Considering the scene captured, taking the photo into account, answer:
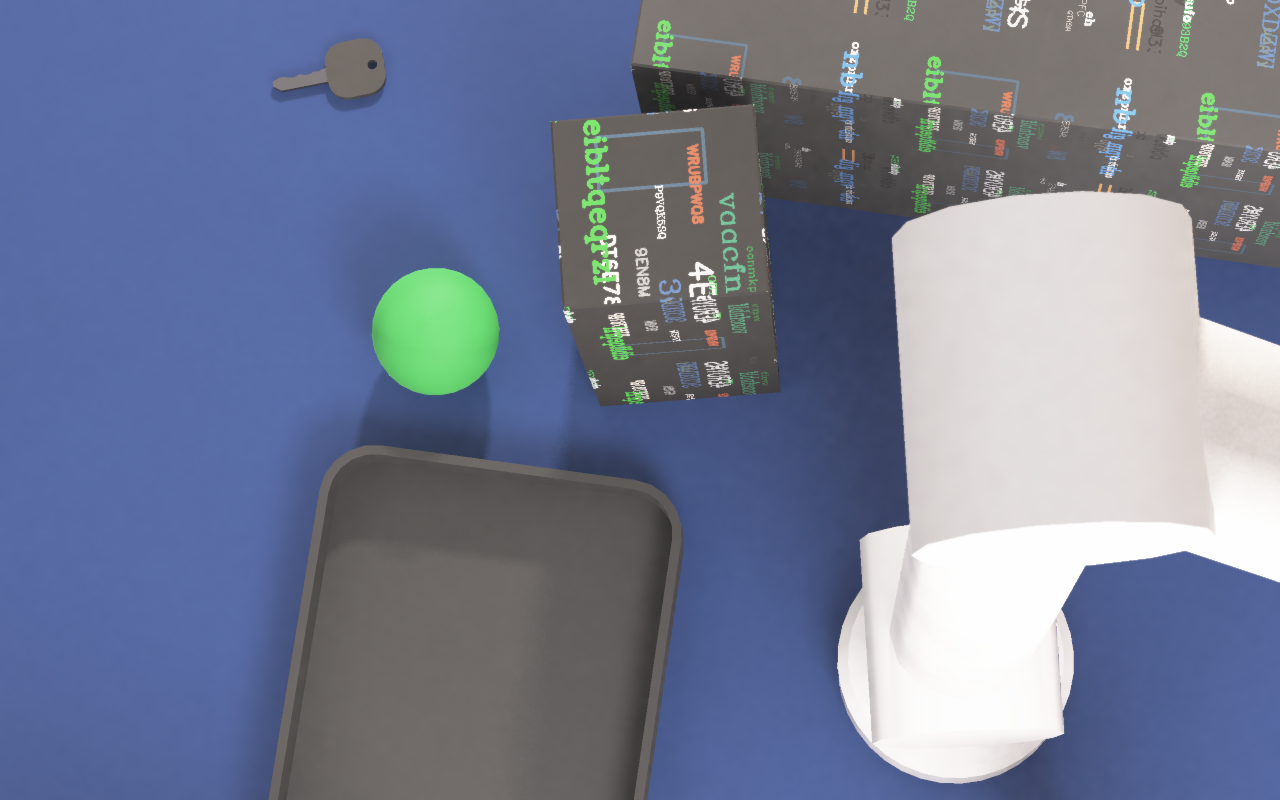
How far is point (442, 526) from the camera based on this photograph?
4.613 ft

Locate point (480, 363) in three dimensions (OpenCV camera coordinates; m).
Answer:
(-0.062, -0.014, 1.387)

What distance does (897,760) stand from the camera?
1350mm

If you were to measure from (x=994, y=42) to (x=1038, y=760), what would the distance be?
0.294 metres

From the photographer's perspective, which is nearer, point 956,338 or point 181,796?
point 956,338

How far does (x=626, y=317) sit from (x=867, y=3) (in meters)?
0.140

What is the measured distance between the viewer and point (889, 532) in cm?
126.5

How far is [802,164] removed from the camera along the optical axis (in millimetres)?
1363

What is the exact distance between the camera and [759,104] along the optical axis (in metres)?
1.287

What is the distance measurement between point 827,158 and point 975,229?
1.843 ft

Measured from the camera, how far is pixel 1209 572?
1388 millimetres

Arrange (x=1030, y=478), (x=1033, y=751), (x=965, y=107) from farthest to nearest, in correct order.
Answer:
(x=1033, y=751), (x=965, y=107), (x=1030, y=478)

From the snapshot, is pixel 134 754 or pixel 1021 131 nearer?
pixel 1021 131

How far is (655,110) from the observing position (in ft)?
4.324

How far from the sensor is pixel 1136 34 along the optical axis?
4.107 ft

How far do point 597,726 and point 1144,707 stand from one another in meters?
0.212

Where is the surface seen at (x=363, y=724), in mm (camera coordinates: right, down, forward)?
(-108, 127, 1393)

